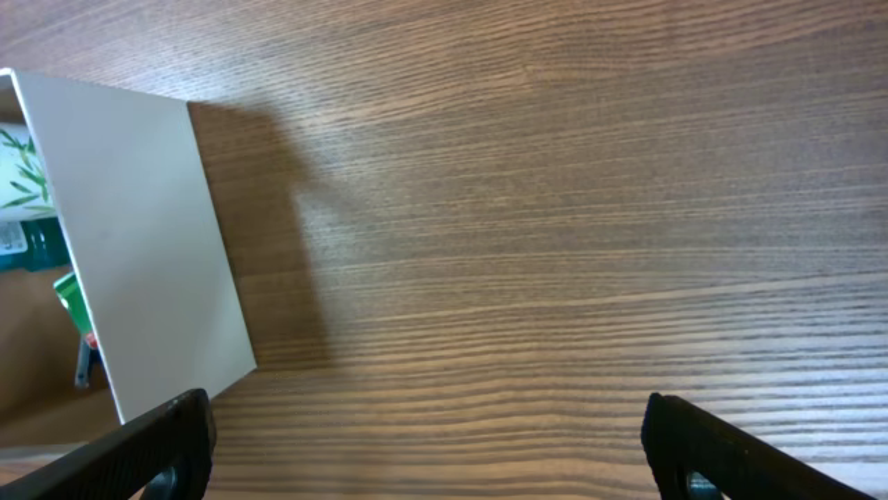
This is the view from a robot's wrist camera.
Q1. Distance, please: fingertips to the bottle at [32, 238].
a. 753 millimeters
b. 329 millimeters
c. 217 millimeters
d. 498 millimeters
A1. b.

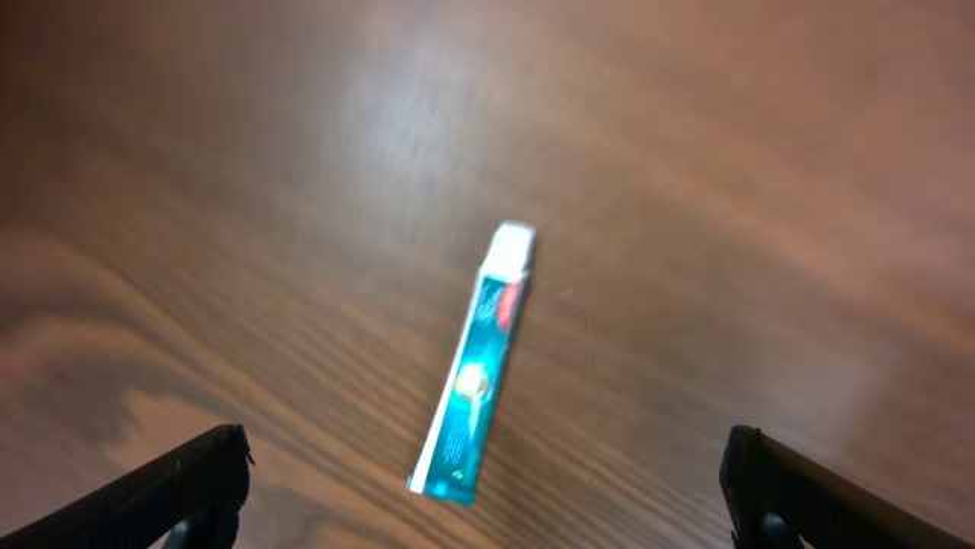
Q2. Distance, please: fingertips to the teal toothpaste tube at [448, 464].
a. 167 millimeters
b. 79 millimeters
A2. a.

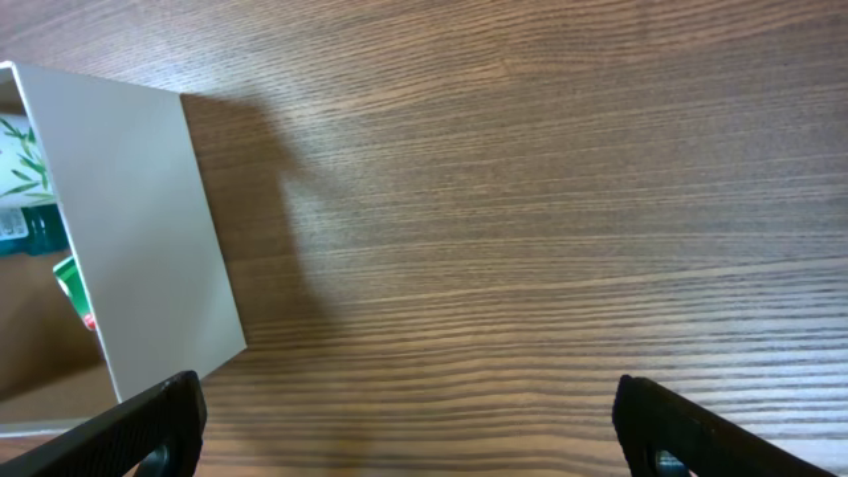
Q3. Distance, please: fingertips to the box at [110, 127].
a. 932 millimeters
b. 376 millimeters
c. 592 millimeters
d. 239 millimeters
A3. d.

